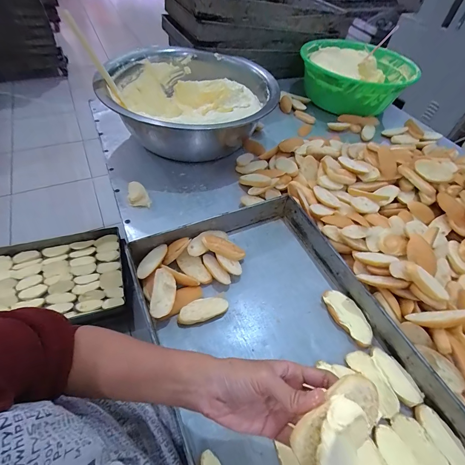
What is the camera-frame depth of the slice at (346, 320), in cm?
50.1
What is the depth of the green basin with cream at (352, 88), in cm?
104.4
